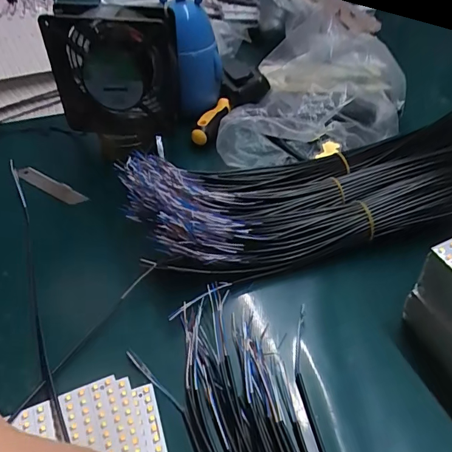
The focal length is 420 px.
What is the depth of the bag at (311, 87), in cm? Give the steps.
Endpoints: (218, 128), (399, 127)
Real span ≈ 20.3 cm
Apparent span = √((399 - 218)² + (128 - 127)²) = 181 px
Depth = focal length × real span / apparent span = 420 × 20.3 / 181 = 47.1 cm
